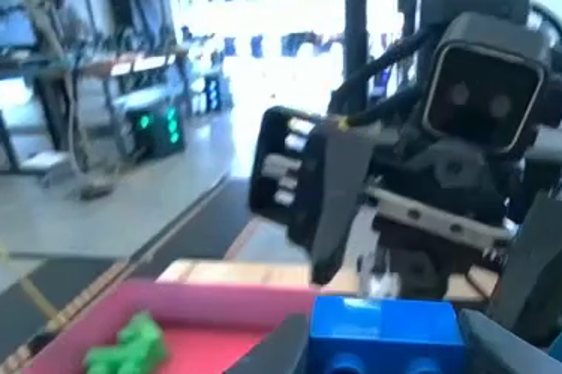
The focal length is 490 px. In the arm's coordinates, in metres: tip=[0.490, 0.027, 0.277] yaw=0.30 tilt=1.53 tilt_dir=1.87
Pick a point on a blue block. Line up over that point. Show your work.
Blue block: pixel (387, 350)
Where the gripper would land: (381, 343)
Error right in the picture ≈ 0.000 m
Error up in the picture ≈ -0.014 m
Picture right, in the arm's axes = (cos(yaw), sin(yaw)) = (cos(0.30), sin(0.30)) = (0.955, 0.296)
Picture up, in the arm's axes = (-sin(yaw), cos(yaw)) = (-0.296, 0.955)
Move = error right * picture right + error up * picture up = 0.000 * (0.955, 0.296) + (-0.014) * (-0.296, 0.955) = (0.004, -0.013) m
New position = tip + move = (0.490, 0.027) + (0.004, -0.013) = (0.494, 0.014) m
Distance to move = sqrt(0.004^2 + (-0.013)^2) = 0.014 m
Lined up to begin with (within 0.02 m)? 0.014 < 0.02, so yes
